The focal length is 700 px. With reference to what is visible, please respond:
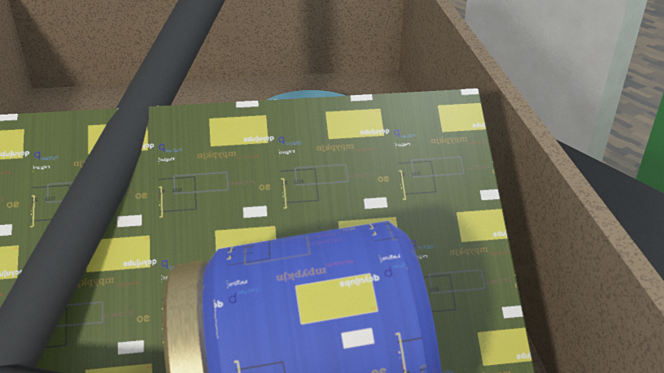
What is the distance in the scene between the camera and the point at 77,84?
0.71 metres

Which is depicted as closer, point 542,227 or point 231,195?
point 231,195

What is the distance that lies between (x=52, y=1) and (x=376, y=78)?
0.32m

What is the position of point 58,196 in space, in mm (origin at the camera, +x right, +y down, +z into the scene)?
(-136, 5, 345)

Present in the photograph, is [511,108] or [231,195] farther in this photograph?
[511,108]

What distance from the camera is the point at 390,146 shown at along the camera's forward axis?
370 mm

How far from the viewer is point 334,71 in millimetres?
738

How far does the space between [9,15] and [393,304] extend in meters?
0.55

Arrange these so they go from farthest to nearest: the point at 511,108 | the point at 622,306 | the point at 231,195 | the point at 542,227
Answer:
1. the point at 511,108
2. the point at 542,227
3. the point at 231,195
4. the point at 622,306

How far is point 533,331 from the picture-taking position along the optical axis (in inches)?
16.96

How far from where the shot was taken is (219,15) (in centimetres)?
68.6

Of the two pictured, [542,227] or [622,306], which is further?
[542,227]

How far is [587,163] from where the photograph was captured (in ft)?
1.99

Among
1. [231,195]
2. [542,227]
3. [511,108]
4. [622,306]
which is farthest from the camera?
[511,108]

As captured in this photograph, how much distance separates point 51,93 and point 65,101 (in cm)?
2.5

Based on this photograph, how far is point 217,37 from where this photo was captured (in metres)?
0.70

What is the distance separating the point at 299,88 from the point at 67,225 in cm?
41.7

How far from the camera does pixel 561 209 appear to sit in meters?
0.38

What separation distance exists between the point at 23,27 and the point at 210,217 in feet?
1.41

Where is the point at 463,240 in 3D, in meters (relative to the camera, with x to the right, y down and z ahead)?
(0.067, 0.028, 0.356)

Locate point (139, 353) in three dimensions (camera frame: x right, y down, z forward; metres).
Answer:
(-0.089, 0.078, 0.322)

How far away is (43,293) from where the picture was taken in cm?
30.0

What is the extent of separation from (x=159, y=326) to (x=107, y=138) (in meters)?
0.10
